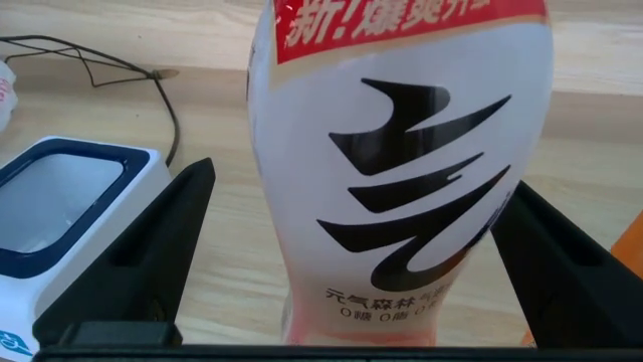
| the bottle at pixel column 403, row 201 z distance from camera | 6.0 centimeters |
| the scanner at pixel column 60, row 210 depth estimate | 17.3 centimeters |
| the spot at column 303, row 97 observed depth | 5.4 centimeters |
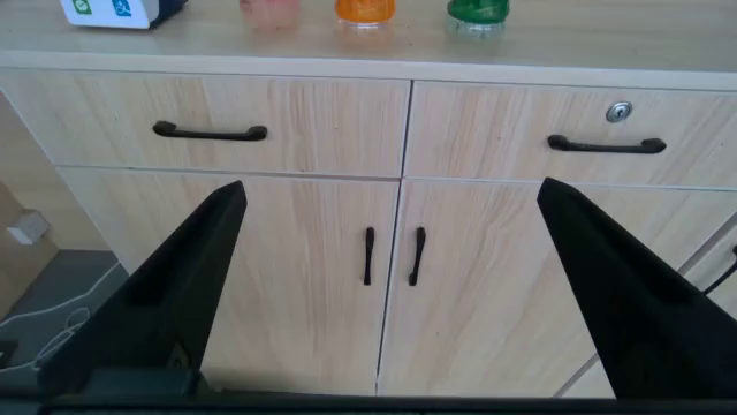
| the spot at column 204, row 107 z distance from camera | 40.5 centimeters |
| the spot at column 416, row 115 depth estimate | 41.2 centimeters |
| the spot at column 451, row 128 observed depth | 42.6 centimeters |
